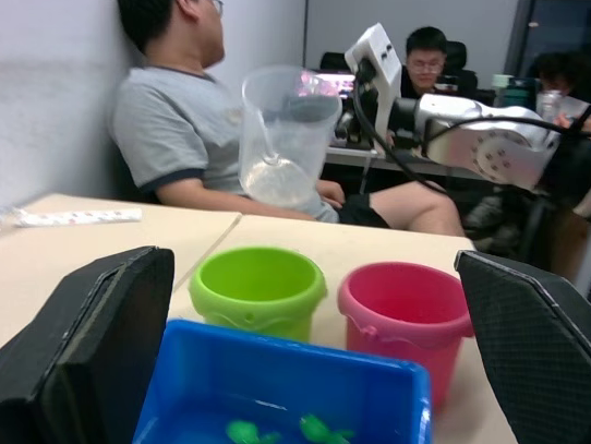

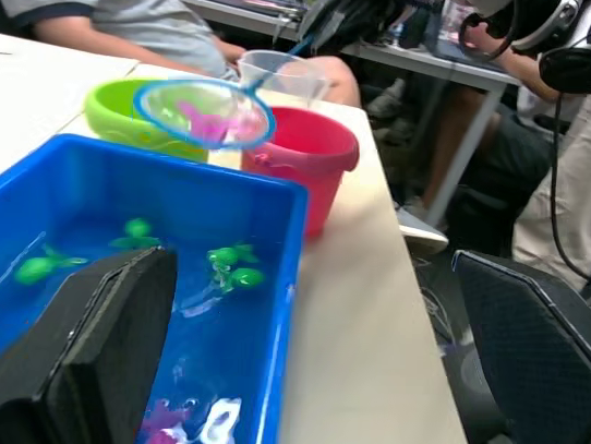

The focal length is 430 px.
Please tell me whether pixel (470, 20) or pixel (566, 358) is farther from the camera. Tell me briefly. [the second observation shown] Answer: My answer is pixel (470, 20).
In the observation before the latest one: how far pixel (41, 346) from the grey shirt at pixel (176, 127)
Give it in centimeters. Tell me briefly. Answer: They're about 91.6 cm apart.
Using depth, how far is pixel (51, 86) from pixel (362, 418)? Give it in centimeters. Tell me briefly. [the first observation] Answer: Just about 80.8 cm.
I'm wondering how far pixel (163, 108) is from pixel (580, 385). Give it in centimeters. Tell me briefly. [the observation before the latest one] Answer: About 95.3 cm, straight-line.
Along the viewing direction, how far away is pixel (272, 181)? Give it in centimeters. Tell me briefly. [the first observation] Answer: Close to 47.4 cm.
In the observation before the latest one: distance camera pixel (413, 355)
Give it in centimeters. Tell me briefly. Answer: Pixel (413, 355) sits about 31.4 cm away.
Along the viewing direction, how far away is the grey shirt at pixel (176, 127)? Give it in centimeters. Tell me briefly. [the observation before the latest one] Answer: I'd say 91.9 cm.
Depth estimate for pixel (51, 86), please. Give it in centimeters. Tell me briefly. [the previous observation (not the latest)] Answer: It's 80.1 cm away.
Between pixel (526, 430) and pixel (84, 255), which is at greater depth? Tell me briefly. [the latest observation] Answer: The farther one is pixel (84, 255).
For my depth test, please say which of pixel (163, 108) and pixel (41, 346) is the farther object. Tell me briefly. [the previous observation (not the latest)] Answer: The farther one is pixel (163, 108).
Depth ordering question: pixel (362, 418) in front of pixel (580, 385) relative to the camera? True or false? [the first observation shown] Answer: false
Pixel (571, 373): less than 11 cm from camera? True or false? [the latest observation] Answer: true
